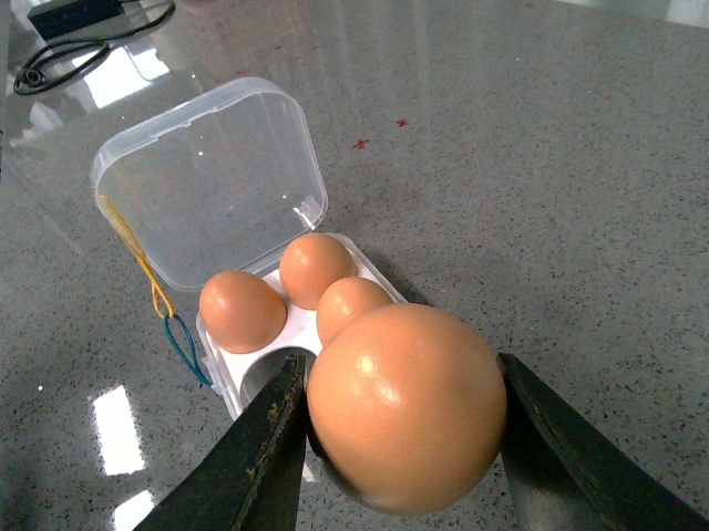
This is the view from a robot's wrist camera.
Please give distance of the open box at <223, 382> from the spot at pixel <468, 101>. If something is missing from the image, reply 'n/a'.
330 mm
For this image, determine the depth of the spot at pixel <632, 455>.
183 mm
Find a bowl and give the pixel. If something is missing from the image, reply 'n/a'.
n/a
